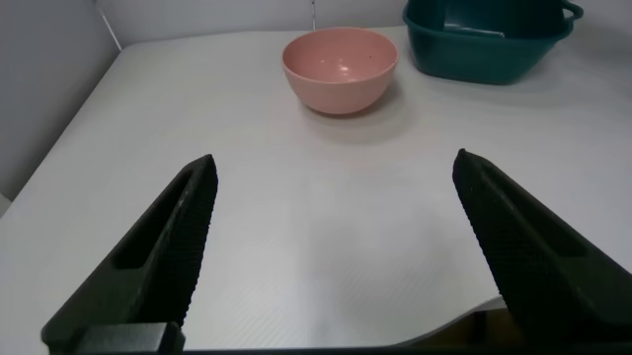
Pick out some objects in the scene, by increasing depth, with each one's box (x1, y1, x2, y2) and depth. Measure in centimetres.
1. teal plastic container: [404, 0, 584, 85], 39.2 cm
2. pink bowl: [282, 28, 398, 114], 47.5 cm

